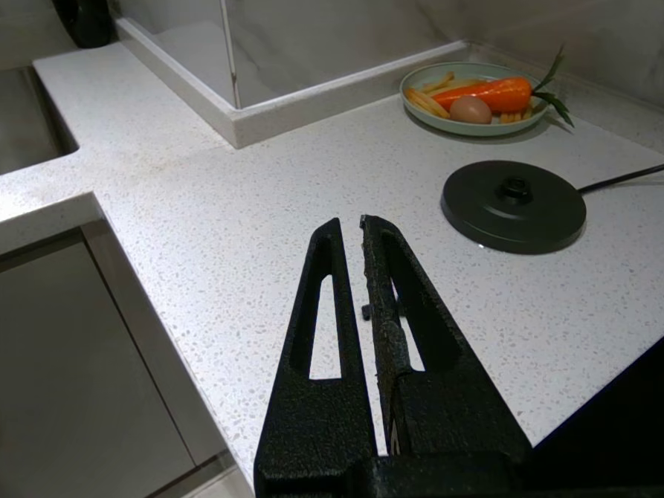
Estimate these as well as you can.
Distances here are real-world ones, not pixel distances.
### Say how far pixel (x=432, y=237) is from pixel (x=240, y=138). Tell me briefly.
Roughly 26.8 cm.

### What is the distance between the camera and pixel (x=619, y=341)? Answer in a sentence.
I'd estimate 36.7 cm.

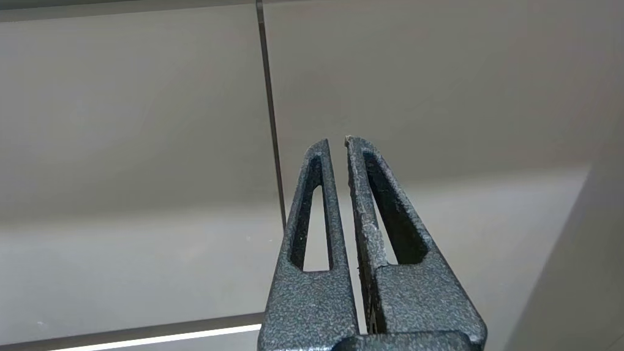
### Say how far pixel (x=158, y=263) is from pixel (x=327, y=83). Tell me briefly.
Roughly 20.6 cm.

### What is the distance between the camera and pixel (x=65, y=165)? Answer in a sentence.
I'd estimate 25.0 cm.

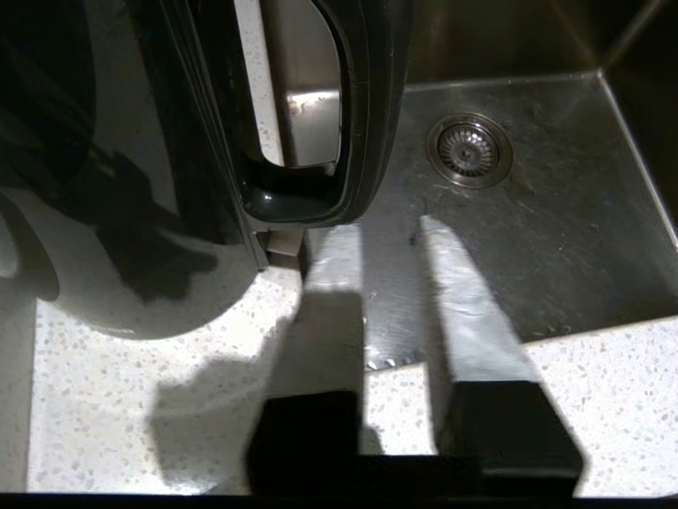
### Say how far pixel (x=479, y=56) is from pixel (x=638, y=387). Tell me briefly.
Roughly 46.0 cm.

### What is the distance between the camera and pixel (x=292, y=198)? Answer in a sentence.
I'd estimate 20.2 cm.

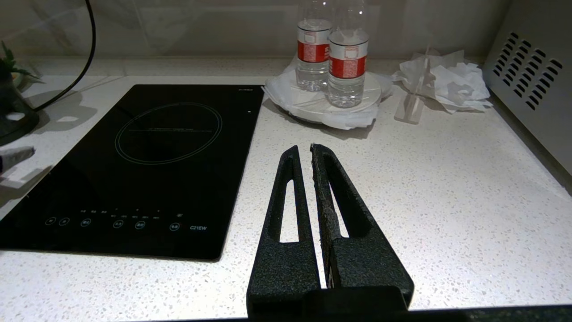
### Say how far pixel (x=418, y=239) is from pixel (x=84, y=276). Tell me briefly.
Roughly 39.1 cm.

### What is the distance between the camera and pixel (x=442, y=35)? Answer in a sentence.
I'd estimate 60.5 cm.

